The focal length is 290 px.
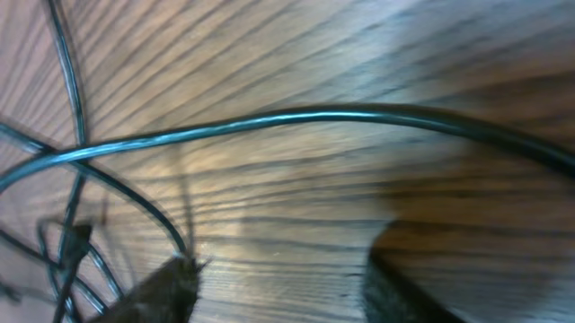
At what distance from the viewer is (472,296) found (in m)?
0.083

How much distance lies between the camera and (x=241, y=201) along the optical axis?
4.66 inches

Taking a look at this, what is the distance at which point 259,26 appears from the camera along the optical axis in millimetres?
94

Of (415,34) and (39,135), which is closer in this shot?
(415,34)

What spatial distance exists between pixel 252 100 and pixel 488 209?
0.255ft

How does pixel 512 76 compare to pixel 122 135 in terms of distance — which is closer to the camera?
pixel 512 76

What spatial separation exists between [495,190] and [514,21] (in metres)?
0.040

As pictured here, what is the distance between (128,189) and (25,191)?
0.492 ft

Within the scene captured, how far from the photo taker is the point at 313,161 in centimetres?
9.7

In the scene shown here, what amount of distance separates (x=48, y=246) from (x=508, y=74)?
322 millimetres

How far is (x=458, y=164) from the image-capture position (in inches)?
3.00

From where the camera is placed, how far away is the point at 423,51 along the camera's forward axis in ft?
0.241

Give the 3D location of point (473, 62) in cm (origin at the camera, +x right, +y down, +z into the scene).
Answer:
(4.5, -2.3, 6.9)

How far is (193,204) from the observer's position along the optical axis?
0.134 metres

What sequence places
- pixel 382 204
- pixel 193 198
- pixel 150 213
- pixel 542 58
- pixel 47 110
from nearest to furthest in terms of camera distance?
pixel 542 58
pixel 382 204
pixel 193 198
pixel 150 213
pixel 47 110

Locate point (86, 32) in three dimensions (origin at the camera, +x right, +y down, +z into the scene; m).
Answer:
(-0.096, -0.062, 0.140)

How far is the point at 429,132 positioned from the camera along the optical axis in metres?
0.078

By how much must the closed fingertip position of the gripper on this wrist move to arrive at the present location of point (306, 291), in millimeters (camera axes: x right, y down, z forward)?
(9, 17, 19)

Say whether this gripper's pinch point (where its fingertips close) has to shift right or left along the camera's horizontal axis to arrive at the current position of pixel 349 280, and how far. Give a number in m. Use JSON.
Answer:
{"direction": "right", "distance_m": 0.023}

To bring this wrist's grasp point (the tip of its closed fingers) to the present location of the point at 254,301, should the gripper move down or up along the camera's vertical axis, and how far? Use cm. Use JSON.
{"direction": "down", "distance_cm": 2.9}

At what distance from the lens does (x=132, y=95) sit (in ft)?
0.444

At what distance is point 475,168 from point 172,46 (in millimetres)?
112

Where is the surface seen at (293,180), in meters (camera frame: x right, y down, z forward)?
(0.003, 0.007, 0.103)

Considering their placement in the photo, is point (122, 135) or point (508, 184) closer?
point (508, 184)

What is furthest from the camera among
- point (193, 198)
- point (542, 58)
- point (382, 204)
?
point (193, 198)

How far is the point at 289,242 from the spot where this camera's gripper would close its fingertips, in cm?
1.7
